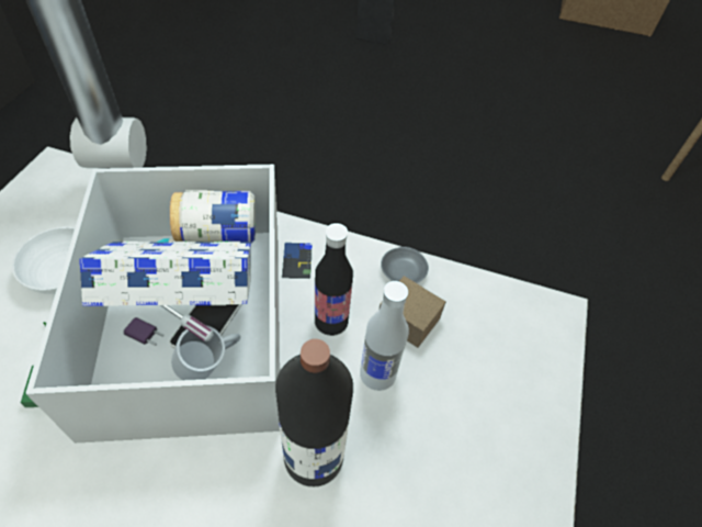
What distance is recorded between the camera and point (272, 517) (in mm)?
726

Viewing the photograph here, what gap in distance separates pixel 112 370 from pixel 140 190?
30.7 cm

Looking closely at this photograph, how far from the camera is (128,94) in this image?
2.304 metres

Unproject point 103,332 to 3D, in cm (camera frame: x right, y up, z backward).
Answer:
(-41.3, -11.4, -88.0)

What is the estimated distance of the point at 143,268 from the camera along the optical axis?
2.281ft

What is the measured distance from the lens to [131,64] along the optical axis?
244.8cm

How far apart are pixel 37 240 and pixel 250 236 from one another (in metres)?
0.408

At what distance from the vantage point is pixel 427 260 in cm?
102.0

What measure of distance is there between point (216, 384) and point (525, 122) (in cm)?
205.4

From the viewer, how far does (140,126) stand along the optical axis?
97.6 cm

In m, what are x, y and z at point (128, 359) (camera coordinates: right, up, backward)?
(-0.358, -0.155, -0.853)

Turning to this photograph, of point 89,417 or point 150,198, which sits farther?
point 150,198

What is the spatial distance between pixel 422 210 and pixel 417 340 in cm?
114.3

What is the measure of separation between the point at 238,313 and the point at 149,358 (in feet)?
0.527

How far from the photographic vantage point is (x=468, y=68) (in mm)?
2571

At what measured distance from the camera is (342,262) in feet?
2.559

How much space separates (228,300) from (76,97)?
433 millimetres

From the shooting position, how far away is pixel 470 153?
218.8 cm

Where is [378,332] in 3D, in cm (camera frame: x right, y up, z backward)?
(3.8, -9.4, -73.4)
